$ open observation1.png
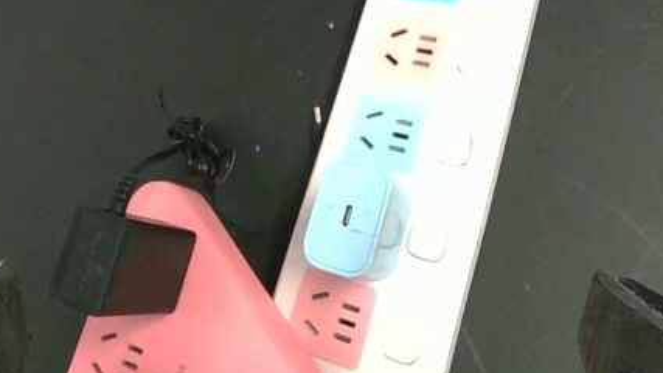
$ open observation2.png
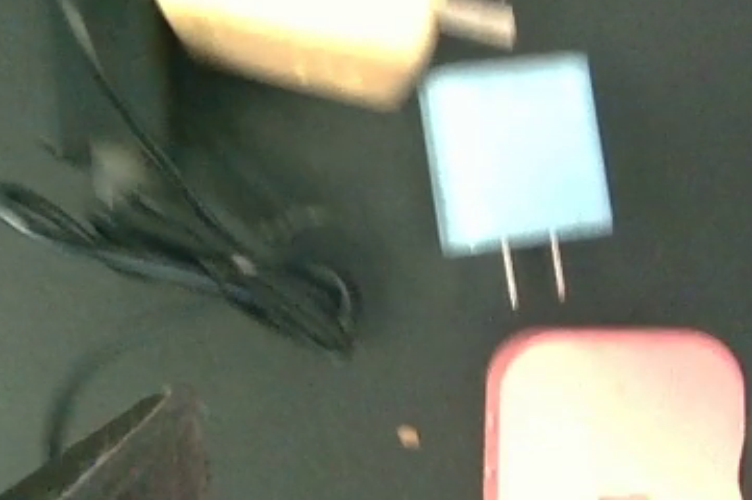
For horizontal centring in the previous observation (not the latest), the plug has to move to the right.
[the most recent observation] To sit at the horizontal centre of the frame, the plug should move left.
